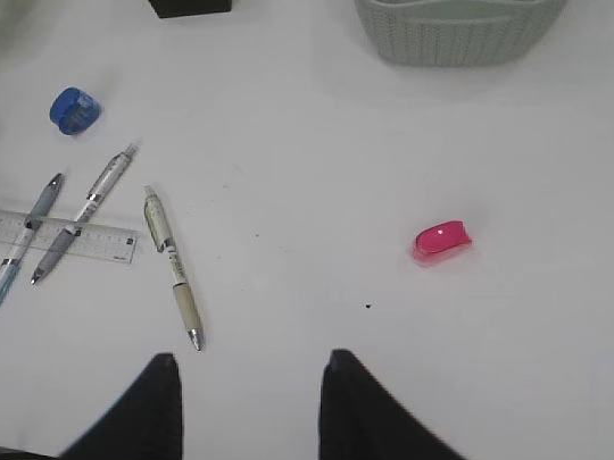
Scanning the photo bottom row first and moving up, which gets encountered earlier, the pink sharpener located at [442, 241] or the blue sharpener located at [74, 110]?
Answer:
the pink sharpener
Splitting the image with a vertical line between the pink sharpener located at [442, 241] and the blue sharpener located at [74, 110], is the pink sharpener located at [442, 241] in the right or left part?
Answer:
right
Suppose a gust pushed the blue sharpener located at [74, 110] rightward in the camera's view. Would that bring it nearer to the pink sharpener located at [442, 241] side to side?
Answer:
yes
